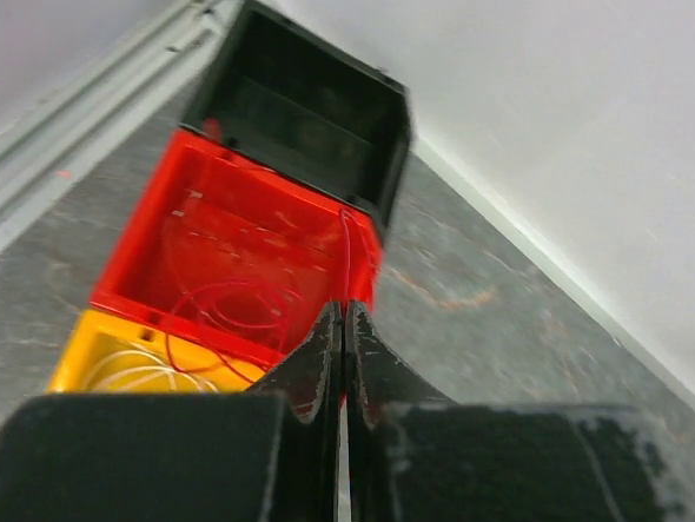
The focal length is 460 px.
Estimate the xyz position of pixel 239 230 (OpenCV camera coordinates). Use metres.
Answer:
(-0.086, -0.024, 0.367)

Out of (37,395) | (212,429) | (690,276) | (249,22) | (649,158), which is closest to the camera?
(212,429)

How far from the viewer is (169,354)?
0.262 metres

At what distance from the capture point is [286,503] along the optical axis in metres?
0.043

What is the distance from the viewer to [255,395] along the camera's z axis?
0.034m

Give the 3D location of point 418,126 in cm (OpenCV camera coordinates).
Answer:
(7.3, -13.8, 47.0)

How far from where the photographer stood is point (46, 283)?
1.011ft

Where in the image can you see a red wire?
(346, 257)

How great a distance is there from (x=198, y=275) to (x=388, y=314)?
16.4cm

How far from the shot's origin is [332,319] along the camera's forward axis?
129 mm

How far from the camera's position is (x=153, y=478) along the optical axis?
3.0 cm

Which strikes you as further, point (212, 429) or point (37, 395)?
point (37, 395)

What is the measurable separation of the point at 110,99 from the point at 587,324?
519mm

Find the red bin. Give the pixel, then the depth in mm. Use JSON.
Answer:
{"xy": [145, 249], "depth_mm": 293}

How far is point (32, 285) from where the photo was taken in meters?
0.305

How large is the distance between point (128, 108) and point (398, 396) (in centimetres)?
37.1

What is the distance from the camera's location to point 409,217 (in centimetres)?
44.1

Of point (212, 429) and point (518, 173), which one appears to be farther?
point (518, 173)

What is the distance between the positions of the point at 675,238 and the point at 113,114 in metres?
0.499
